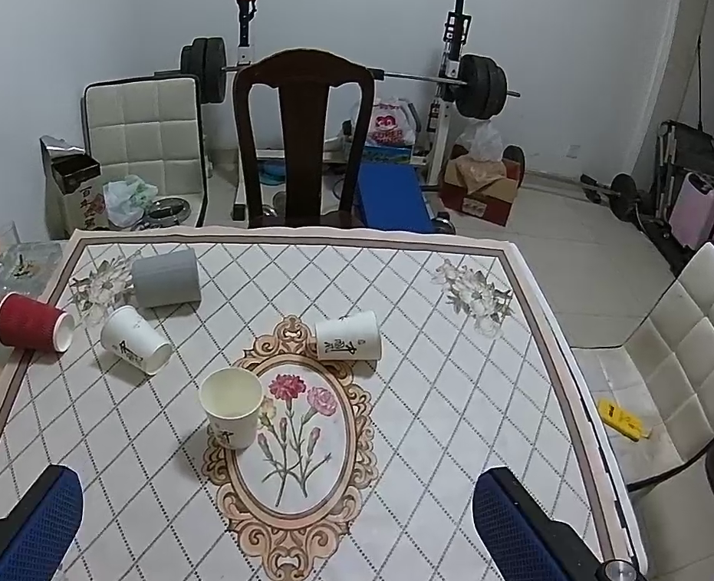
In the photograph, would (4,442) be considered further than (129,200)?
No

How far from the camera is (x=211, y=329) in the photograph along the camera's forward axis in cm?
70.5

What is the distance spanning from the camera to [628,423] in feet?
3.383

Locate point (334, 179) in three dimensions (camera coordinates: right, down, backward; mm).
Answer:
(-104, -570, -2399)

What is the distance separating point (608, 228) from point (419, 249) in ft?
7.760

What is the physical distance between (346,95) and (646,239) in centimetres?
212.3

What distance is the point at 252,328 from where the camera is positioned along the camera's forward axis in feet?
2.361

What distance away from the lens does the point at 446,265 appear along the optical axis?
0.900 metres

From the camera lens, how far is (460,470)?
0.579 m

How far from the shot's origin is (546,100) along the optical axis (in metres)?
2.621

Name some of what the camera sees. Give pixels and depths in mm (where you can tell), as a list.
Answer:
- red ribbed cup (31, 322): 580 mm
- white paper cup (231, 407): 522 mm
- white padded chair (695, 351)
- grey cup (166, 276): 683 mm

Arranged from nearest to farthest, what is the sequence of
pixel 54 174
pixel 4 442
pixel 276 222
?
1. pixel 4 442
2. pixel 54 174
3. pixel 276 222

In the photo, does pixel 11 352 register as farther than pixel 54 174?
No

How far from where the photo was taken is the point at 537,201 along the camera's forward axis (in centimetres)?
279.6

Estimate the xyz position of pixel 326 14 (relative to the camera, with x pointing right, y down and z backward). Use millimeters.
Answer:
(-101, -1444, -2168)

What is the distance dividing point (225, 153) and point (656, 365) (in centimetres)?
236.0

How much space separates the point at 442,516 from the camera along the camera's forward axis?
1.726 feet

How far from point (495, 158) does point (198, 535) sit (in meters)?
2.321
